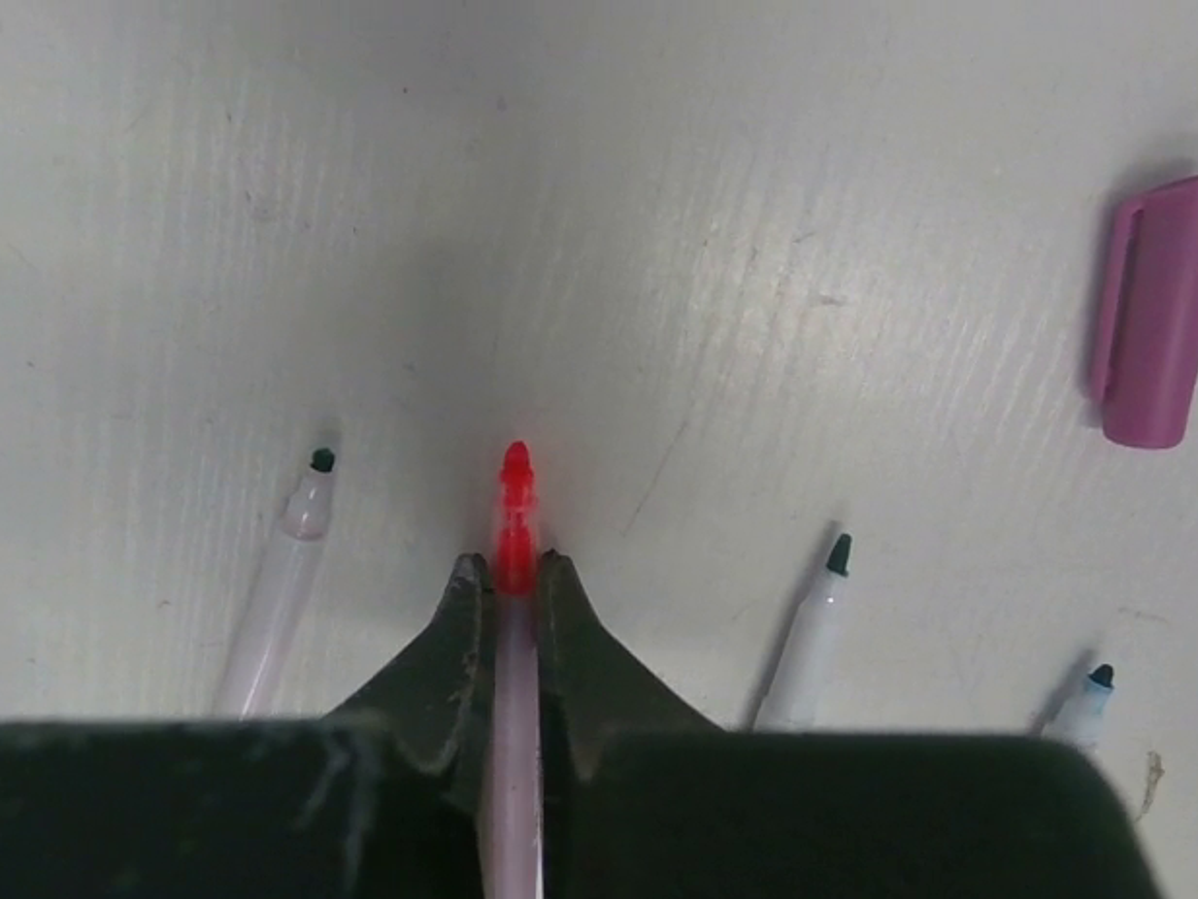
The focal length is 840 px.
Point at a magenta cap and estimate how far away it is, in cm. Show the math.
Location: (1171, 228)
Opposite edges: (1121, 442), (1184, 180)
Apparent size = sqrt((1184 - 1121)^2 + (442 - 180)^2) = 269 px
Physical size: about 4.0 cm
Depth = focal length * physical size / apparent size = 840 * 4.0 / 269 = 12.5 cm
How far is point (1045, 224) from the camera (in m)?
0.130
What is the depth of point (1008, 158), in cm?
12.6
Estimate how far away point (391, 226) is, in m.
0.132
